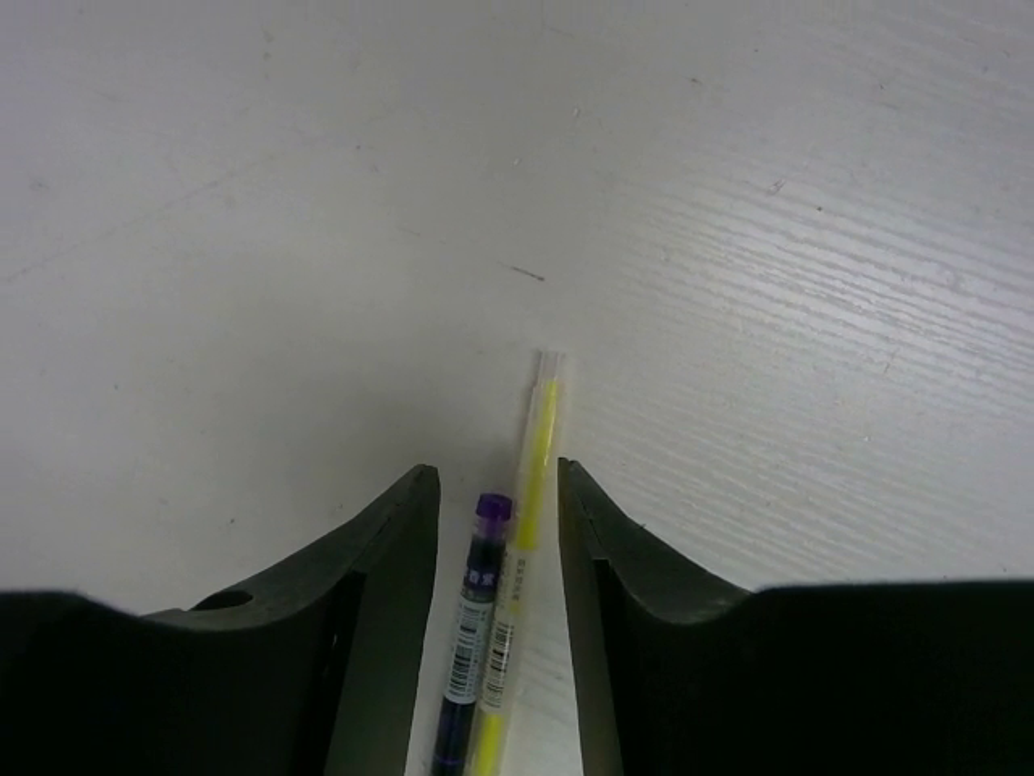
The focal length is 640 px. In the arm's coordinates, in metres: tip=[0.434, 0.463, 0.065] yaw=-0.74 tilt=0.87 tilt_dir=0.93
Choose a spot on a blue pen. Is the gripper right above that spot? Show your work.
Blue pen: pixel (493, 508)
Where the gripper would land: (512, 462)
Error right in the image ≈ -0.005 m
Error up in the image ≈ -0.012 m
Image right, in the arm's axes = (cos(yaw), sin(yaw)) = (cos(-0.74), sin(-0.74)) = (0.738, -0.674)
Image up, in the arm's axes = (-sin(yaw), cos(yaw)) = (0.674, 0.738)
Move = error right × image right + error up × image up = -0.005 × (0.738, -0.674) + (-0.012) × (0.674, 0.738) = (-0.012, -0.005) m
Target = tip + move = (0.434, 0.463) + (-0.012, -0.005) = (0.422, 0.458) m
Distance to move = √((-0.012)² + (-0.005)²) = 0.013 m
Lined up (within 0.02 m)? 0.013 < 0.02, so yes
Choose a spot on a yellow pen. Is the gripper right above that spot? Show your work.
Yellow pen: pixel (540, 435)
Where the gripper would land: (512, 462)
Error right in the image ≈ 0.008 m
Error up in the image ≈ 0.007 m
Image right, in the arm's axes = (cos(yaw), sin(yaw)) = (cos(-0.74), sin(-0.74)) = (0.738, -0.674)
Image up, in the arm's axes = (-sin(yaw), cos(yaw)) = (0.674, 0.738)
Move = error right × image right + error up × image up = 0.008 × (0.738, -0.674) + 0.007 × (0.674, 0.738) = (0.011, 0.000) m
Target = tip + move = (0.434, 0.463) + (0.011, 0.000) = (0.445, 0.463) m
Distance to move = √(0.011² + 0.000²) = 0.011 m
Lined up (within 0.02 m)? 0.011 < 0.02, so yes
